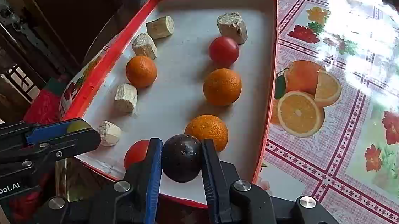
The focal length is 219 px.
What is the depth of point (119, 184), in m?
0.08
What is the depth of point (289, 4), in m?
0.28
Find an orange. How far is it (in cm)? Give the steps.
Location: (207, 131)
Opposite edges: (191, 119), (228, 139)
Size in pixels = sqrt((228 - 191)^2 + (139 - 119)^2) = 42 px
Actual size: about 3.3 cm
Depth = focal length * actual size / size in pixels = 219 * 3.3 / 42 = 17.2 cm
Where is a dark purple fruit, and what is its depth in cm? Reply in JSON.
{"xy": [182, 157], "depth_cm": 11.0}
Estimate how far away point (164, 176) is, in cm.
17.5
